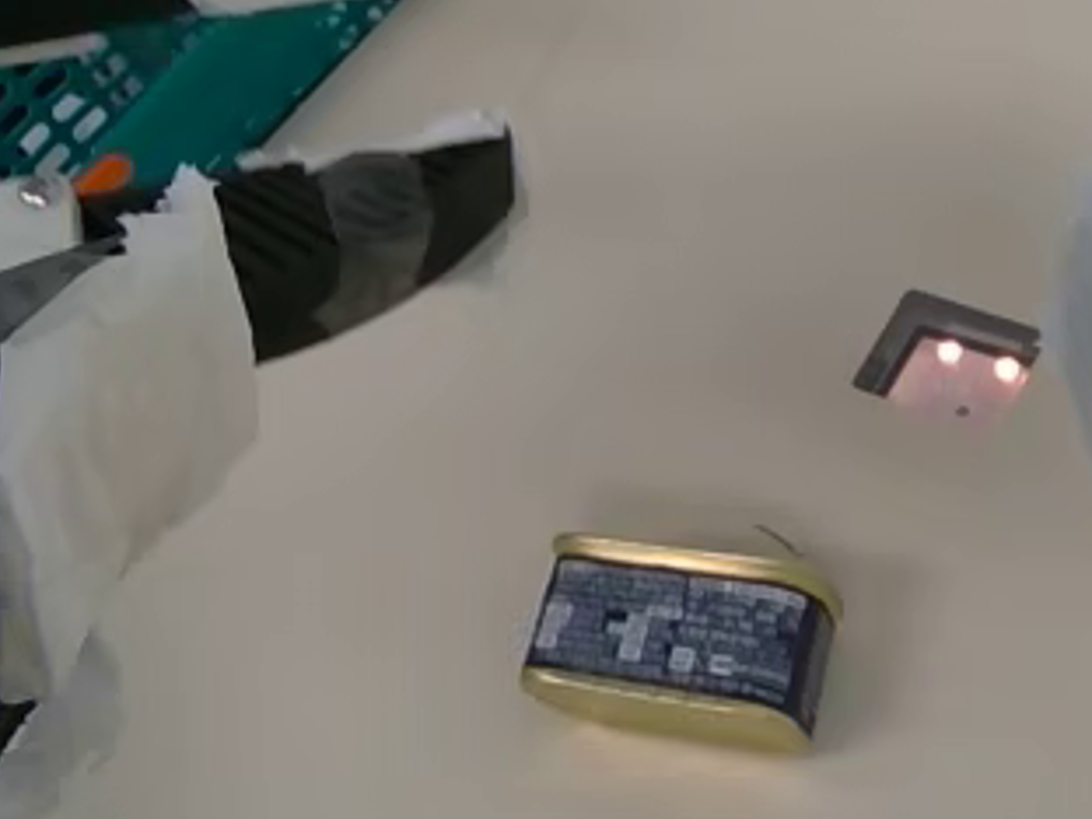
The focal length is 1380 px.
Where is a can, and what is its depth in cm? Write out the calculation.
Location: (687, 642)
Edge pixels: (539, 612), (826, 660)
Span in pixels = sqrt((826 - 539)^2 + (660 - 612)^2) = 291 px
Actual span ≈ 9.7 cm
Distance = focal length * actual span / span in pixels = 1380 * 9.7 / 291 = 46.0 cm
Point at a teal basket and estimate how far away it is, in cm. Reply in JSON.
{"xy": [197, 89], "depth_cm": 68.3}
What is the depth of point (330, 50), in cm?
74.9
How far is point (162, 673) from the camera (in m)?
0.53
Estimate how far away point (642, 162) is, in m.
0.64
